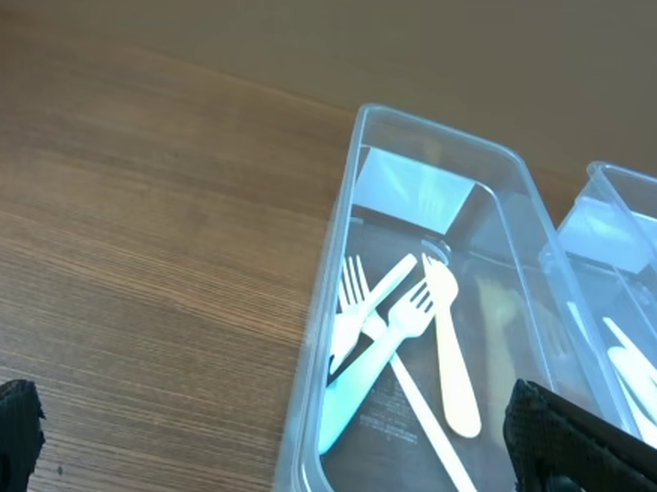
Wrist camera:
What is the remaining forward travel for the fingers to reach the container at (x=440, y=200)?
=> approx. 0.310 m
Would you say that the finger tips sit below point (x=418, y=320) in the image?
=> yes
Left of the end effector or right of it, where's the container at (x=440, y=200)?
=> right
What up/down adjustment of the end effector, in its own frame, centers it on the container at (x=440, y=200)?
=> down 0.084 m
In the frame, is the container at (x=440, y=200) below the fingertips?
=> no
